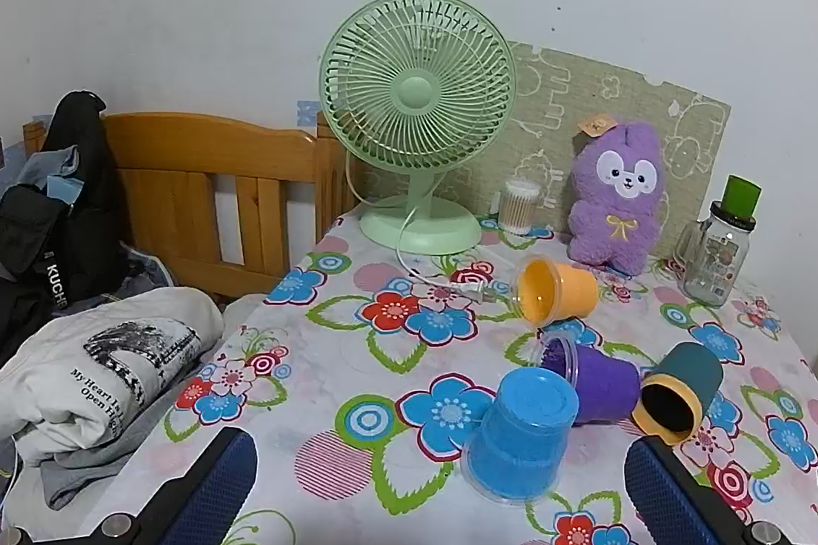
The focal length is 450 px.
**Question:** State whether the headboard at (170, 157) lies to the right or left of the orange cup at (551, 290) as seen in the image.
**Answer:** left

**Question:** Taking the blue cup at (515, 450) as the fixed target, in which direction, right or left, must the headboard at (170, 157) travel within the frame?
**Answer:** right

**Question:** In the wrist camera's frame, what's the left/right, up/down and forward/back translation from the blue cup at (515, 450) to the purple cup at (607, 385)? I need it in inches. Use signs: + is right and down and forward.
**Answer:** +3.2, -1.2, +2.1

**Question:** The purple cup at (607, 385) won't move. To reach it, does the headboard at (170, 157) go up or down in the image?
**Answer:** down

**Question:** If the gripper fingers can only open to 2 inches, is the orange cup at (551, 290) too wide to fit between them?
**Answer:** yes

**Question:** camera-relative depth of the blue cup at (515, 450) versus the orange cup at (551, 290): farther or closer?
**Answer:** closer

